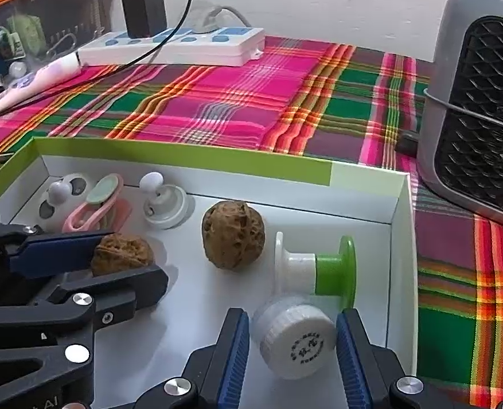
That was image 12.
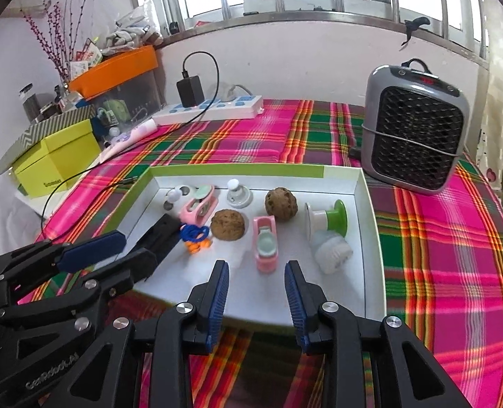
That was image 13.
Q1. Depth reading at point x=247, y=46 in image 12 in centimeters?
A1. 35.8 centimetres

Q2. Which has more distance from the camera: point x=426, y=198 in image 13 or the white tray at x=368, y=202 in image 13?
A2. Point x=426, y=198 in image 13

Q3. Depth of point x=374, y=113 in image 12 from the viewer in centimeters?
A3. 27.1 centimetres

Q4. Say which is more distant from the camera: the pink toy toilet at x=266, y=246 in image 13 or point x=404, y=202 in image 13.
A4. Point x=404, y=202 in image 13

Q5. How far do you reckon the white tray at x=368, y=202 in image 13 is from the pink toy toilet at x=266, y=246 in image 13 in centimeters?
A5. 9.1 centimetres

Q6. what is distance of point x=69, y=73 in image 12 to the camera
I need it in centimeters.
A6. 38.4 centimetres

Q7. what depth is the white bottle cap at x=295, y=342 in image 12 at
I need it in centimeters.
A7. 10.2 centimetres

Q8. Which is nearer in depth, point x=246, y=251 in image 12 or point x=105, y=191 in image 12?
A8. Point x=246, y=251 in image 12

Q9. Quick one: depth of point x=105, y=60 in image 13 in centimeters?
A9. 34.5 centimetres

